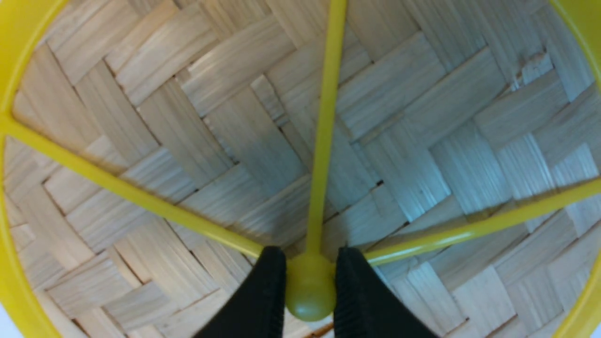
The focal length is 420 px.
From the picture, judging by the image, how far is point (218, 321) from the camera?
3.08 inches

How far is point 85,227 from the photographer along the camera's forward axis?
135 mm

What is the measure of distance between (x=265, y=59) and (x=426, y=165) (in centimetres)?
5.5

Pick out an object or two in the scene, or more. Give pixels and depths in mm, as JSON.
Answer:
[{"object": "lid", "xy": [399, 118], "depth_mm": 120}]

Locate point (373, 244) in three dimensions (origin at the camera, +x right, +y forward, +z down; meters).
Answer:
(0.021, 0.129, 0.021)

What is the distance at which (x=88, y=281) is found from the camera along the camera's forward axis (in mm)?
143

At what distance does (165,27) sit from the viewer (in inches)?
4.48

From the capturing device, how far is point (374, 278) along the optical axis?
0.097 m

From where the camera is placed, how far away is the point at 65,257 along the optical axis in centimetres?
14.1

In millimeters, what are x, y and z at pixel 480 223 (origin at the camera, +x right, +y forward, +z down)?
(55, 131, 15)

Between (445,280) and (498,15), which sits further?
(445,280)

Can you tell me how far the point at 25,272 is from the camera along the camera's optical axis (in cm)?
14.6

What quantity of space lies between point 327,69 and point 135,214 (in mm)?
73

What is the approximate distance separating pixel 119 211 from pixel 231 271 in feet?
0.127

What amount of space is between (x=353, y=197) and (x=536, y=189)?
58 millimetres

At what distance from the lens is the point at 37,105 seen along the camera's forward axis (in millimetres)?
124

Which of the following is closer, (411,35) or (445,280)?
(411,35)
